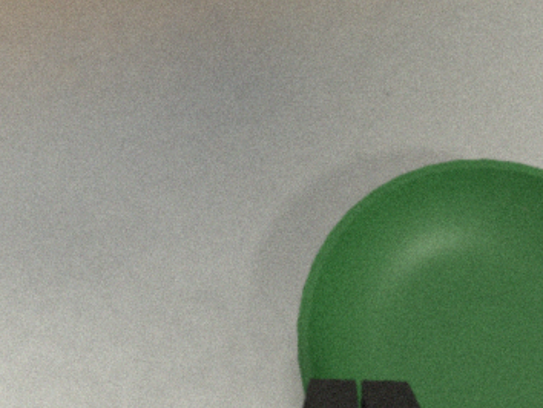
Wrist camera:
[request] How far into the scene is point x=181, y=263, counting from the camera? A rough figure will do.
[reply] 9 inches
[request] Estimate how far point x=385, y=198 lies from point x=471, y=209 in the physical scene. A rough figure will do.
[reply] 1 inch
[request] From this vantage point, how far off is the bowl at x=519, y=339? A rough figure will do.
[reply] 8 inches
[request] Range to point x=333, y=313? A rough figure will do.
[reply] 7 inches
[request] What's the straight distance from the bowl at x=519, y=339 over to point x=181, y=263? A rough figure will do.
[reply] 4 inches
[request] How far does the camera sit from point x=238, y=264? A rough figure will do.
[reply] 8 inches
